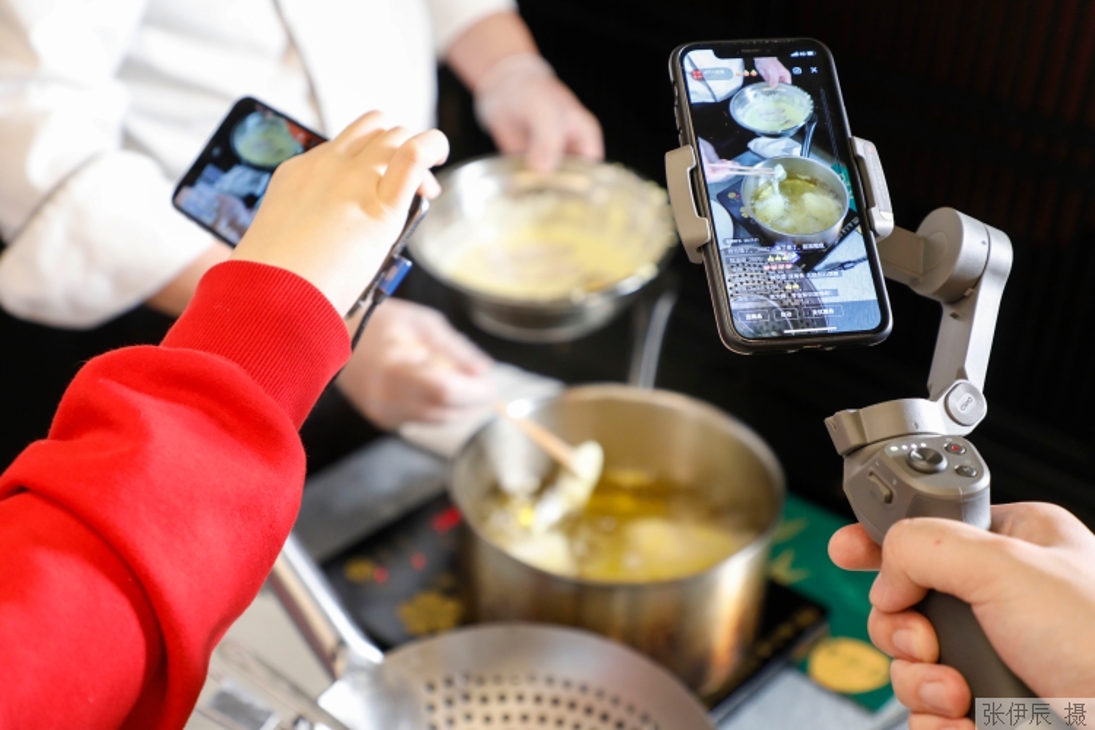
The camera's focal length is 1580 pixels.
Question: which one closer to camera, the small smartphone at (778, 196) or the pot rim at (669, 400)? Reply in plain English.
Answer: The small smartphone.

Question: What distance is pixel (82, 76) from the camera at? (in centimeters) Round it. Reply in plain English.
Answer: 102 centimeters or so.

Question: So how far away from us is the silver gimbal arm at (935, 429) in this picture? (in centimeters) Round it. Reply in plain English.
Answer: 73 centimeters or so.

Question: is pixel (727, 316) nearer to camera compared to pixel (251, 67)
Answer yes or no.
Answer: yes

Question: If I'm looking through this camera, how far away is pixel (231, 202)? (in centimeters) Round it. Reply in plain English.
Answer: Roughly 83 centimeters.

